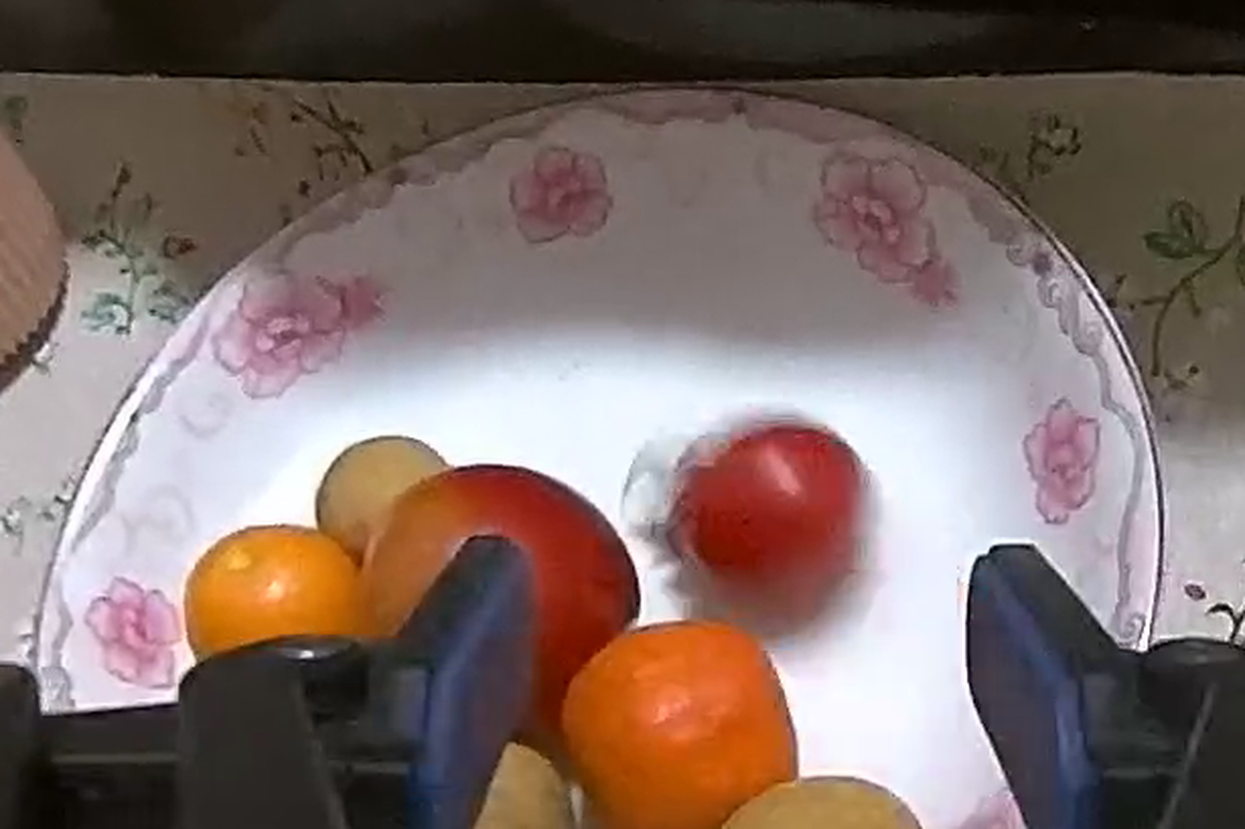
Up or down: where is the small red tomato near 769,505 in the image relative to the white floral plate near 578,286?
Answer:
down
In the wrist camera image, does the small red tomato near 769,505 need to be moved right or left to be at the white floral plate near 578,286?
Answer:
left
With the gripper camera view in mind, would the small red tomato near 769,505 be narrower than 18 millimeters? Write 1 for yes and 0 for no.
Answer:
0
